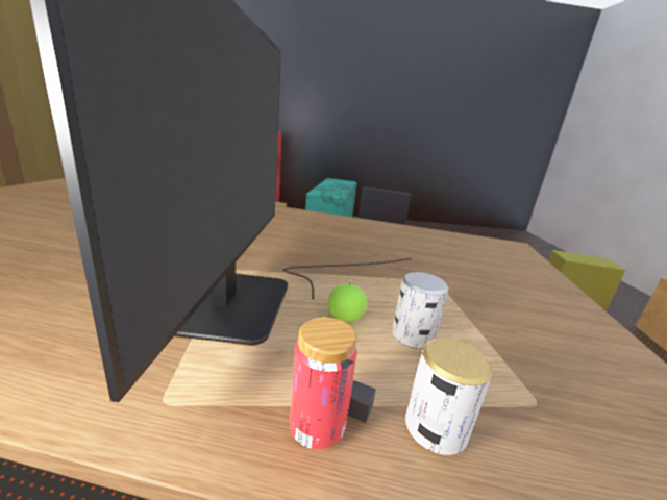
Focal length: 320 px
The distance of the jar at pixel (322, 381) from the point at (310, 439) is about 0.08 meters.
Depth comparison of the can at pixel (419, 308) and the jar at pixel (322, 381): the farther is the can.
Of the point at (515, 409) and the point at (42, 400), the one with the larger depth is the point at (515, 409).
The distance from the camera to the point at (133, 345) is 0.29 meters.
